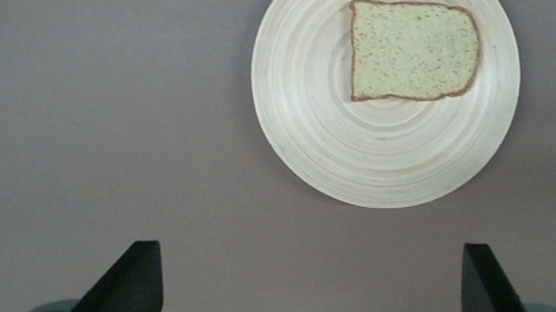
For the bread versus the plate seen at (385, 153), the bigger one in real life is the plate.
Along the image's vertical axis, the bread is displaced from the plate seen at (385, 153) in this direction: up.
